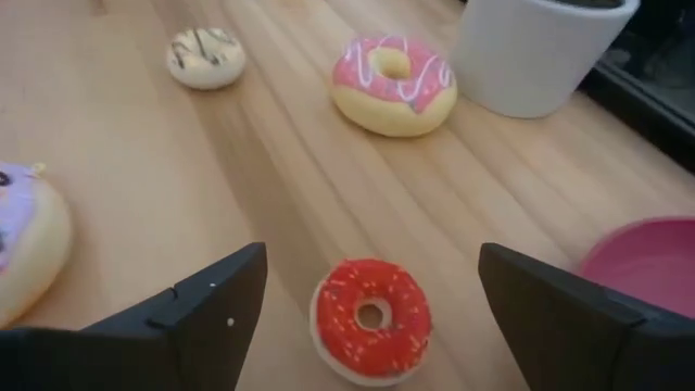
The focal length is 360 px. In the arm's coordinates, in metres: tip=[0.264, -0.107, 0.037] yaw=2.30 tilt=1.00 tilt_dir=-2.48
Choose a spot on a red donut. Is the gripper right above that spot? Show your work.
Red donut: at (370, 318)
Where the gripper would land: (361, 304)
Gap right in the image ≈ 0.004 m
Gap up in the image ≈ -0.003 m
Image right, in the arm's axes = (cos(yaw), sin(yaw)) = (cos(2.30), sin(2.30)) = (-0.666, 0.746)
Image up, in the arm's axes = (-sin(yaw), cos(yaw)) = (-0.746, -0.666)
Move = gap right × image right + gap up × image up = 0.004 × (-0.666, 0.746) + (-0.003) × (-0.746, -0.666) = (0.000, 0.005) m
New position = tip + move = (0.264, -0.107) + (0.000, 0.005) = (0.264, -0.102) m
Distance to move = √(0.000² + 0.005²) = 0.005 m
Lined up (within 0.02 m)? 0.005 < 0.02, so yes
